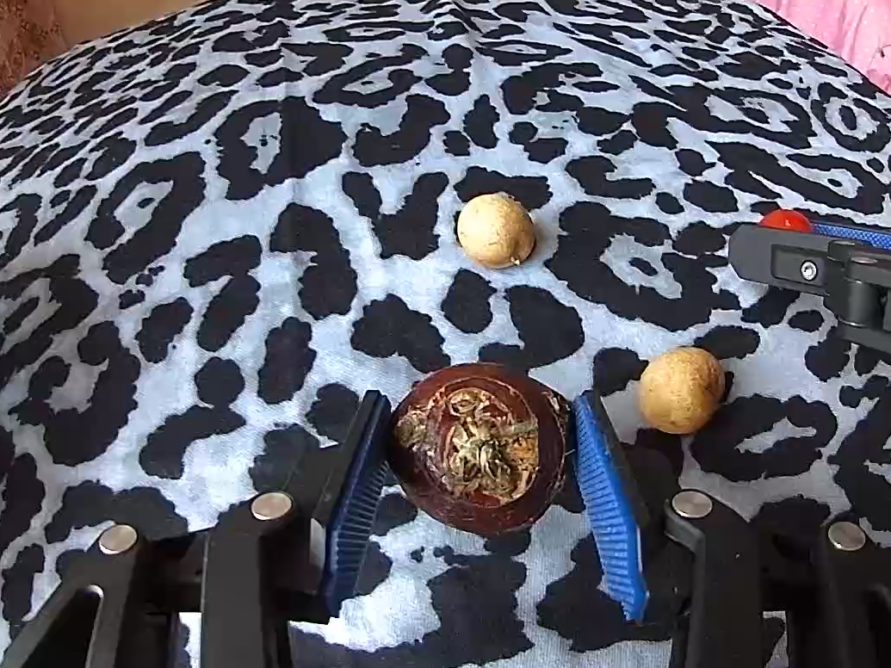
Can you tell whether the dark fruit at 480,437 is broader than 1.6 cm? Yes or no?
yes
